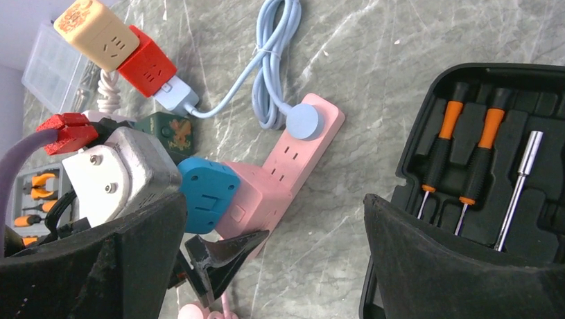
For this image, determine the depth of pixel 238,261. 27.9 centimeters.
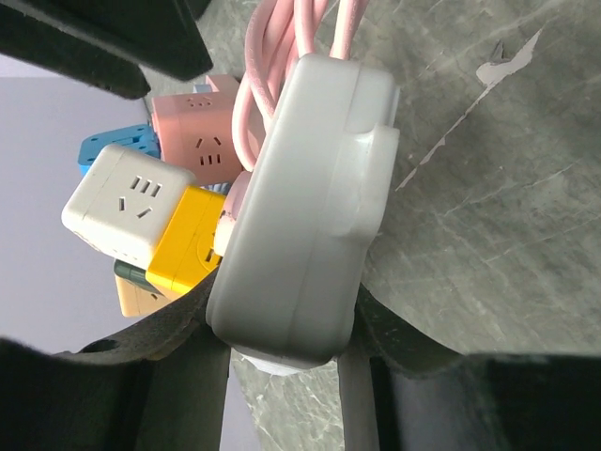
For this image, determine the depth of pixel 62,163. 71.7 centimeters.
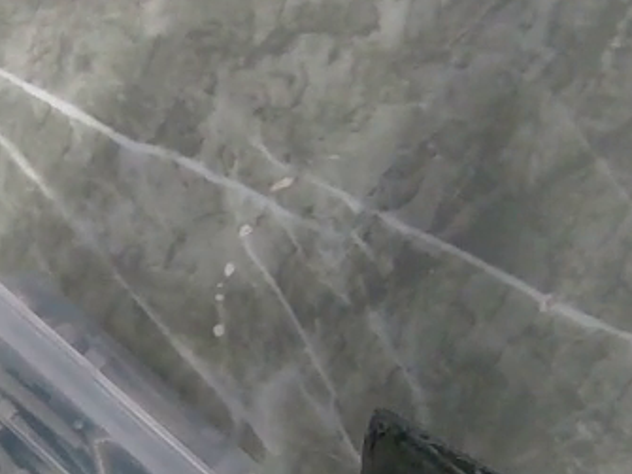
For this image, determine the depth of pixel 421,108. 16.8 centimeters.
